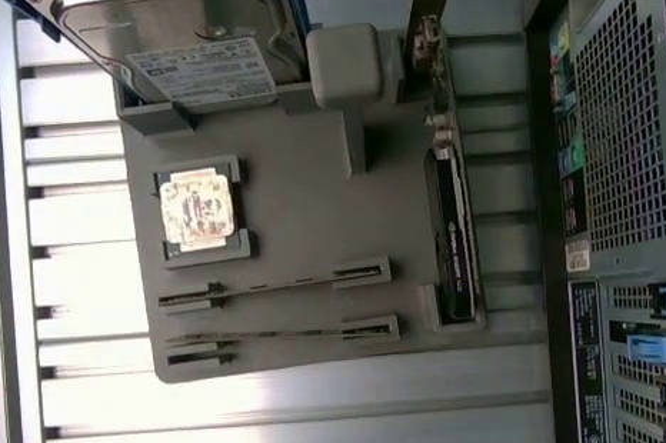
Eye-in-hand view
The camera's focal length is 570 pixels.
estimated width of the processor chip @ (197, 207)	4.5 cm
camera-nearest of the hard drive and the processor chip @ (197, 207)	The hard drive
